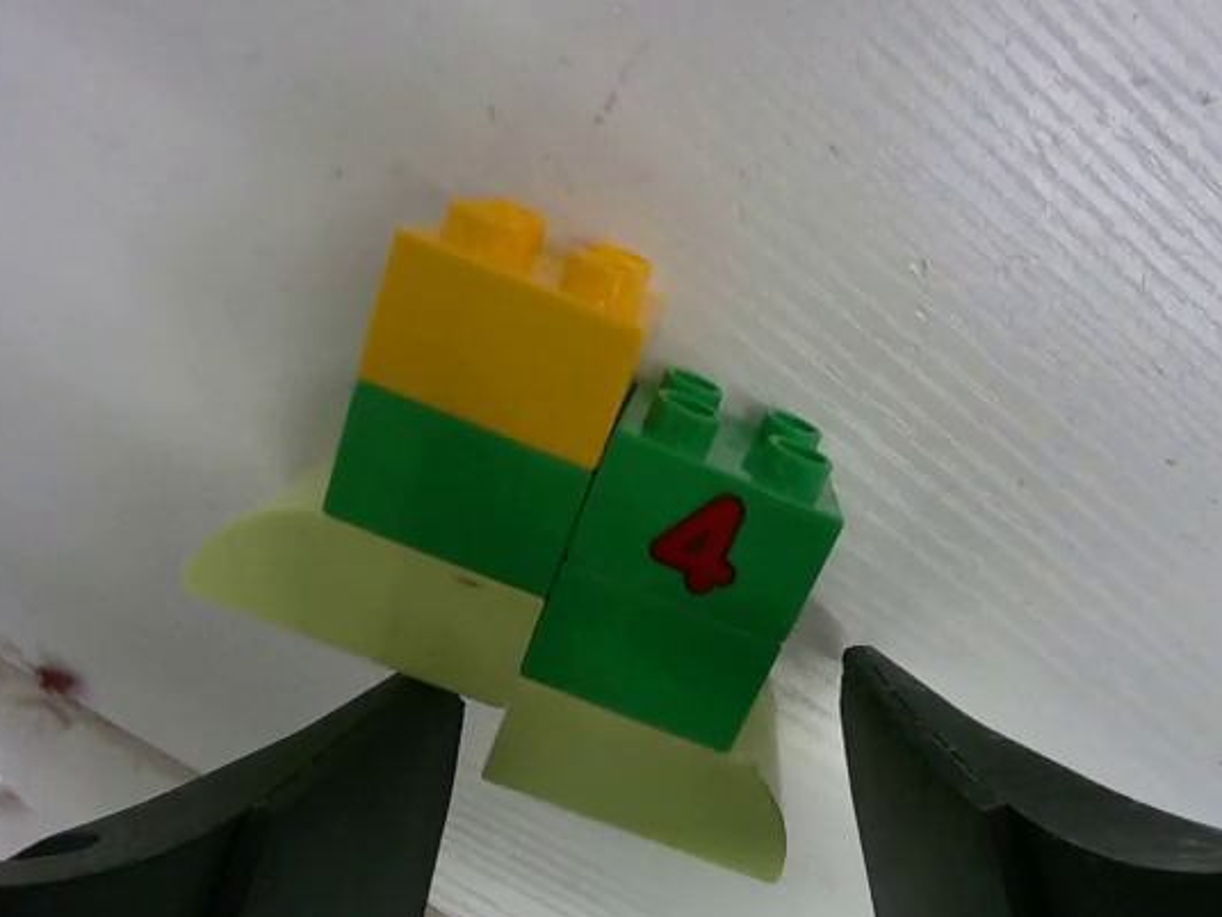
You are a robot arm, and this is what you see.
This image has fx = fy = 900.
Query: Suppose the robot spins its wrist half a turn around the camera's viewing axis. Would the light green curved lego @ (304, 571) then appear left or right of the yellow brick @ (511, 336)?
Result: right
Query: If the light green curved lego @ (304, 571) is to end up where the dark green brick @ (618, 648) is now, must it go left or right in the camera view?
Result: right
